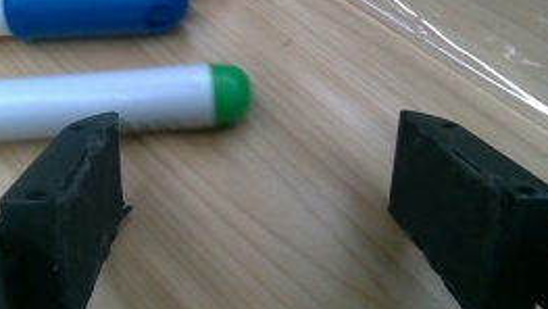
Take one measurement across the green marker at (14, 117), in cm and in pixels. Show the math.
True span ≈ 1.5 cm
Endpoints: (12, 78), (16, 141)
Apparent span = √((16 − 12)² + (141 − 78)²) = 63 px
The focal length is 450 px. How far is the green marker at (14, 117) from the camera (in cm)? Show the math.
Depth = focal length × true span / apparent span = 450 × 1.5 / 63 = 10.7 cm
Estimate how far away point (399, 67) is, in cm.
12.6
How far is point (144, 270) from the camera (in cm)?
9.9
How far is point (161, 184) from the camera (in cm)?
10.8
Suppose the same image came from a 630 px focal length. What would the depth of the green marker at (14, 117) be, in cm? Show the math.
Depth = focal length × true span / apparent span = 630 × 1.5 / 63 = 15.0 cm
